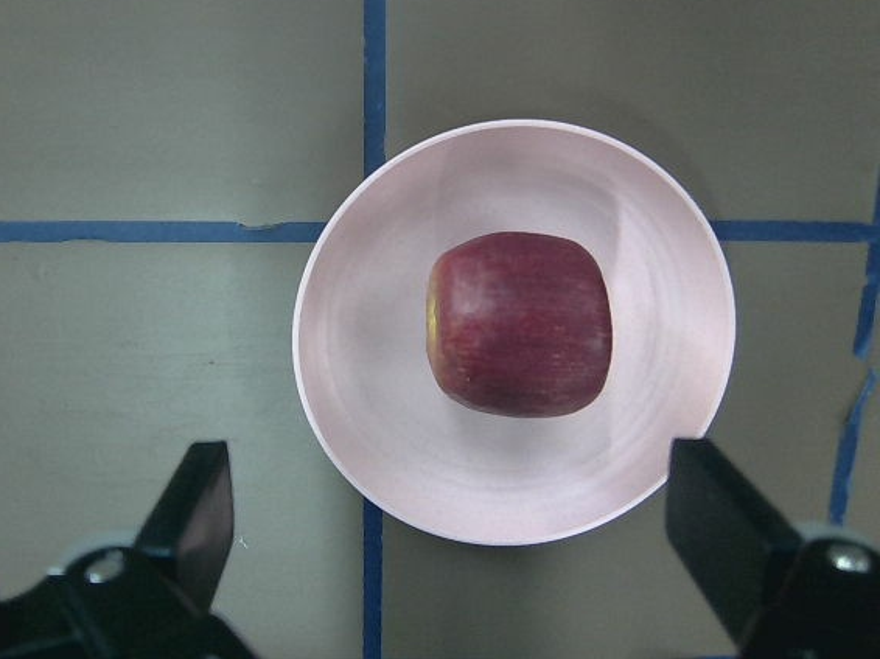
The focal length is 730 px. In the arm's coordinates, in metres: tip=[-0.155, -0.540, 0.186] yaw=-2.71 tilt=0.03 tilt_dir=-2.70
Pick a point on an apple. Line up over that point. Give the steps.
Apple: pixel (518, 306)
Where the gripper would land: (417, 287)
Gap right in the image ≈ 0.035 m
Gap up in the image ≈ 0.008 m (measured parallel to the ground, though from here the point appears below the landing spot)
Image right, in the arm's axes = (cos(yaw), sin(yaw)) = (cos(-2.71), sin(-2.71)) = (-0.908, -0.418)
Image up, in the arm's axes = (-sin(yaw), cos(yaw)) = (0.418, -0.908)
Move = gap right × image right + gap up × image up = 0.035 × (-0.908, -0.418) + 0.008 × (0.418, -0.908) = (-0.028, -0.022) m
New position = tip + move = (-0.155, -0.540) + (-0.028, -0.022) = (-0.183, -0.562) m
Distance to move = √((-0.028)² + (-0.022)²) = 0.036 m
Lined up before the move (within 0.02 m)? 0.036 ≥ 0.02, so no
